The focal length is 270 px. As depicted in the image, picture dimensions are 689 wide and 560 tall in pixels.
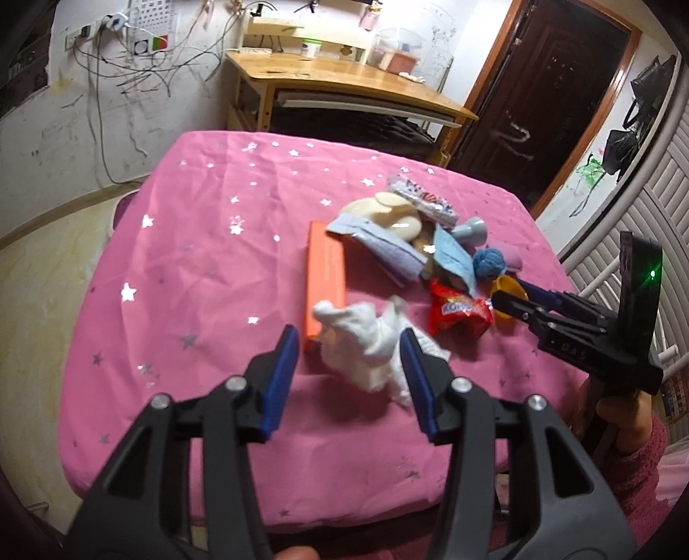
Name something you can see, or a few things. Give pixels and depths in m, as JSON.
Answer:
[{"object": "crumpled white tissue", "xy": [366, 344], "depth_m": 0.128}, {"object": "orange box", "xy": [325, 280], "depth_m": 0.162}]

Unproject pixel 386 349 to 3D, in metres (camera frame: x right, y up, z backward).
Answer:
(0.020, -0.039, -0.130)

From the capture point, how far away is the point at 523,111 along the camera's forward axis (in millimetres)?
1401

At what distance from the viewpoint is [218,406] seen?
62mm

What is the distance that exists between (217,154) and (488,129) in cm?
204.8

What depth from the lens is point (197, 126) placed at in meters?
1.071

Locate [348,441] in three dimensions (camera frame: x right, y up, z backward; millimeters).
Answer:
(0, -95, -127)

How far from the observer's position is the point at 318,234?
0.606ft

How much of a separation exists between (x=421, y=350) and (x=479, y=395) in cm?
3.3

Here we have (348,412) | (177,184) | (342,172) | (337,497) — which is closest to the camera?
(337,497)

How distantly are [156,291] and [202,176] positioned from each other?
13.9cm

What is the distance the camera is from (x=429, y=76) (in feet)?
4.967

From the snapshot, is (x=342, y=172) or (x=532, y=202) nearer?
(x=342, y=172)

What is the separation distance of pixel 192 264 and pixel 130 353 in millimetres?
79

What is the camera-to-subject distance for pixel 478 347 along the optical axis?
0.627ft

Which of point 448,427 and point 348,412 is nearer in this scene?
point 448,427

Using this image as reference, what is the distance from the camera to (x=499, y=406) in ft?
0.224

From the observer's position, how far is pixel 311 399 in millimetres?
138
